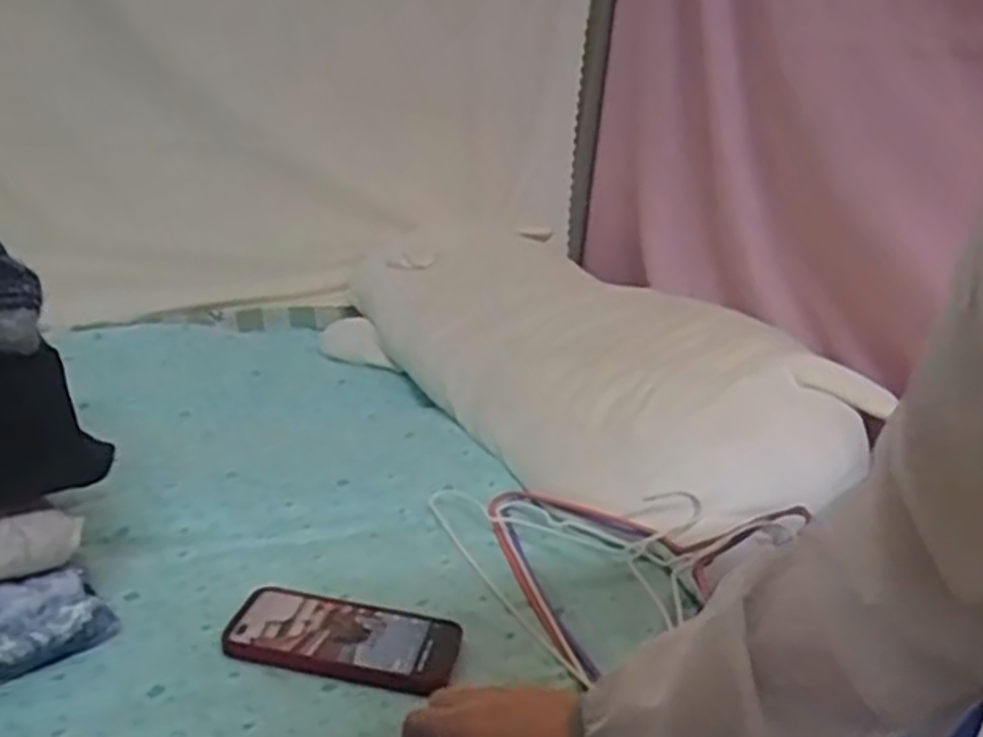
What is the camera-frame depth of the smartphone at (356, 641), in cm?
66.4
